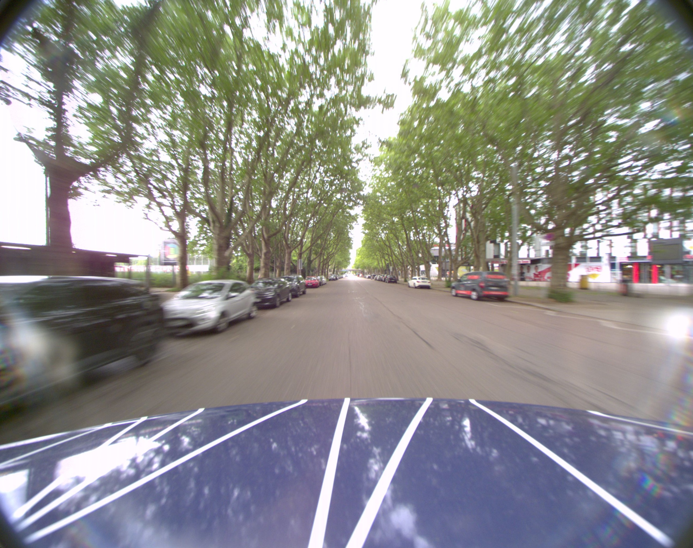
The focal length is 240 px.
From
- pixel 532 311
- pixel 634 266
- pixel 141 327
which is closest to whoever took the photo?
pixel 141 327

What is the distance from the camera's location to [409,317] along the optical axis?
914 centimetres

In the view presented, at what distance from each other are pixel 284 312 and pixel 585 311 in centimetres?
1376

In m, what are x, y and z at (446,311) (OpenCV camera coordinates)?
(4.33, 1.51, 10.69)

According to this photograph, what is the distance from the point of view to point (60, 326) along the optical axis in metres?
3.23

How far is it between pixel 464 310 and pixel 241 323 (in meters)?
9.30

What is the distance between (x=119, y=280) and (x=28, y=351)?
23.4m

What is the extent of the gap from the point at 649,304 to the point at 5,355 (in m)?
21.0

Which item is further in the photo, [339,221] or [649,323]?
[339,221]

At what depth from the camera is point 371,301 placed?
14388 millimetres

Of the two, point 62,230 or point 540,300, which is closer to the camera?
point 62,230

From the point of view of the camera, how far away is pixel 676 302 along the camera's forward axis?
1236 cm

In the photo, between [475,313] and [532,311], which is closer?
[475,313]

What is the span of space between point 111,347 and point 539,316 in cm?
1278

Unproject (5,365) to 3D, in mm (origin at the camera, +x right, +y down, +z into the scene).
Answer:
(-3671, 950, 2610)

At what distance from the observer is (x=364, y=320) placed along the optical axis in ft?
29.1

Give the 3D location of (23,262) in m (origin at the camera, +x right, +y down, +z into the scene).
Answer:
(-22.26, -0.97, 16.71)

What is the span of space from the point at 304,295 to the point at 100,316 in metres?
15.9

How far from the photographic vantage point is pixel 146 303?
4.77 metres

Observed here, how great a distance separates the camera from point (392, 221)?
1789 inches

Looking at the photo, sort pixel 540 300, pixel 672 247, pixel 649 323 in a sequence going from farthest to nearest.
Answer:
pixel 672 247 > pixel 540 300 > pixel 649 323

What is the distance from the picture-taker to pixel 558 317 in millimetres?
9778

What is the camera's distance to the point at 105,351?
3.66 m
